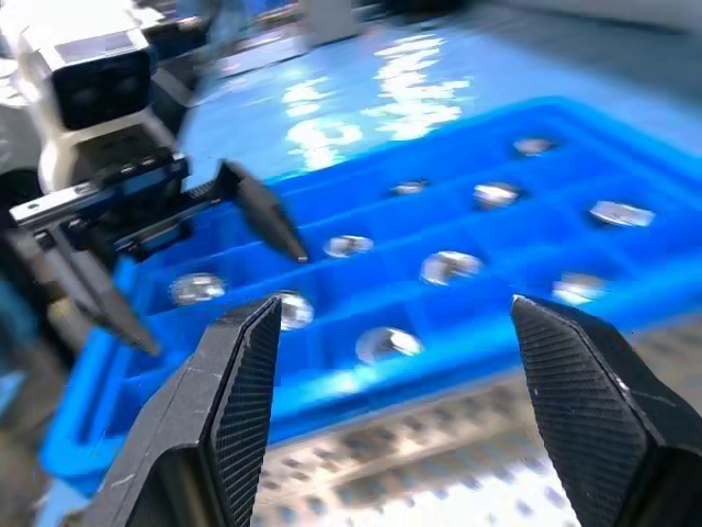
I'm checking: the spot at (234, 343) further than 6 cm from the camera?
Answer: yes
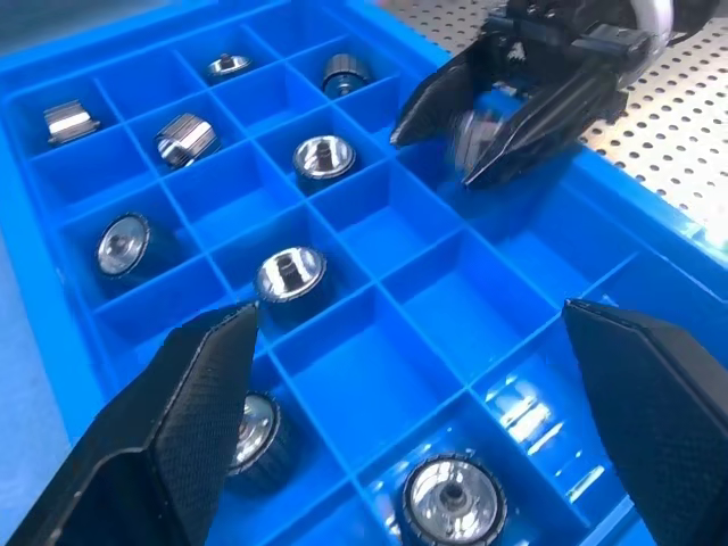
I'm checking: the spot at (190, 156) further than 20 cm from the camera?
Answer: yes
